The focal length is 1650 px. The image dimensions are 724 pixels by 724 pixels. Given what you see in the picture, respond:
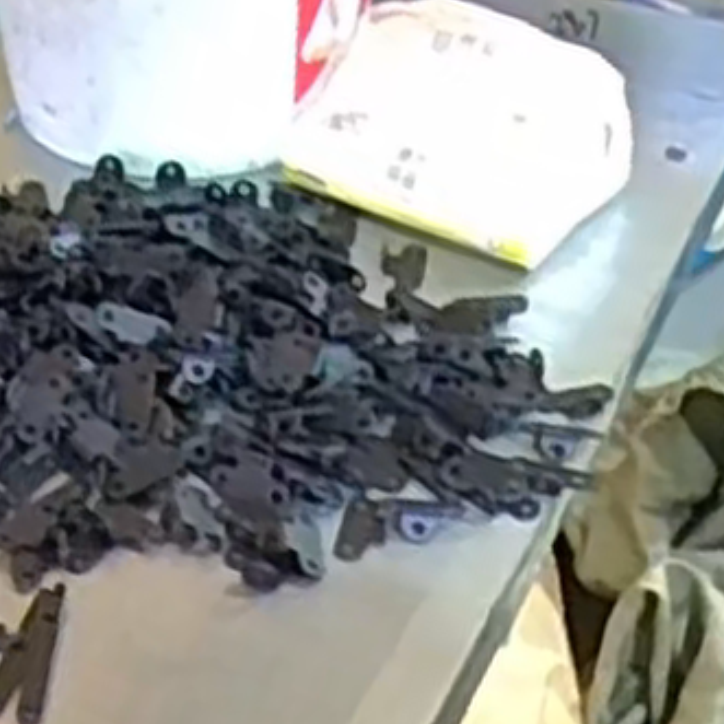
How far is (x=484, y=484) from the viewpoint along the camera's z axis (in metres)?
0.562

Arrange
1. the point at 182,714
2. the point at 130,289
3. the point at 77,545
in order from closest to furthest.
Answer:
the point at 182,714
the point at 77,545
the point at 130,289

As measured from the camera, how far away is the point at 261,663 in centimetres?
49.6

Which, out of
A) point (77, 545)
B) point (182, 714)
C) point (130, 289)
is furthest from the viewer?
point (130, 289)

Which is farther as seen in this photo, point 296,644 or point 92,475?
point 92,475

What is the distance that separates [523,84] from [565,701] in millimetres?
870

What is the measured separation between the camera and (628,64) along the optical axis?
2.513ft

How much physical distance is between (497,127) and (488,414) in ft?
0.405

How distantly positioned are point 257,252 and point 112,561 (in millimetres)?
166

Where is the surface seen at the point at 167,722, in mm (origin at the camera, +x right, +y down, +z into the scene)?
(-57, 105, 474)

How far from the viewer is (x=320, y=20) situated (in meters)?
0.698

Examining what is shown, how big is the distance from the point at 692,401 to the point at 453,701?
1.060 meters

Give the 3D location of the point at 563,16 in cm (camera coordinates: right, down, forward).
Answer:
(9.1, -15.7, 77.2)

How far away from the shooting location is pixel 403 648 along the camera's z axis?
1.655ft

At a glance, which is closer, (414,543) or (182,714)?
(182,714)

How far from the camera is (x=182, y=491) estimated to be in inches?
21.64

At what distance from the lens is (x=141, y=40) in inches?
26.41

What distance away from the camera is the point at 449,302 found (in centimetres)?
64.6

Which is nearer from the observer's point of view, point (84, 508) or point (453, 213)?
point (84, 508)

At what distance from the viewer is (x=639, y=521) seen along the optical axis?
149.5cm

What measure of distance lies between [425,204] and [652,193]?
112 millimetres

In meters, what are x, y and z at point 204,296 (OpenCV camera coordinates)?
(-0.059, -0.025, 0.619)

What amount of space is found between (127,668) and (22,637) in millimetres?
35
